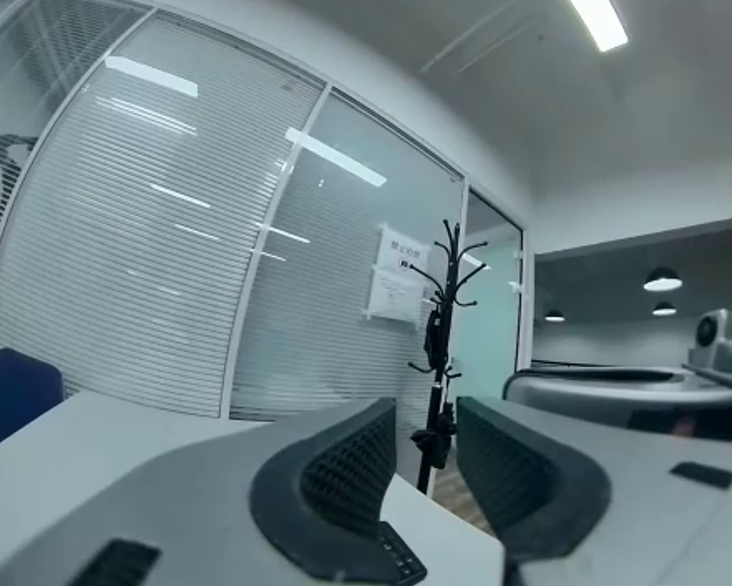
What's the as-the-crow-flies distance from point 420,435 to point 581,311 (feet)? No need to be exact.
approx. 16 ft

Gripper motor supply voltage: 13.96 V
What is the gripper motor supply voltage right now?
The gripper motor supply voltage is 13.96 V.

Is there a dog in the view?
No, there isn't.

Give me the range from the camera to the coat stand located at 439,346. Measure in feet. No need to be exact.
approx. 3 ft

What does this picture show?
An office space with glass partition walls and blinds, seen past the dark jaws of a gripper over a white surface.

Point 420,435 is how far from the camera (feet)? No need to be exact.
approx. 3 ft

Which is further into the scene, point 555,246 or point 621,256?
point 621,256

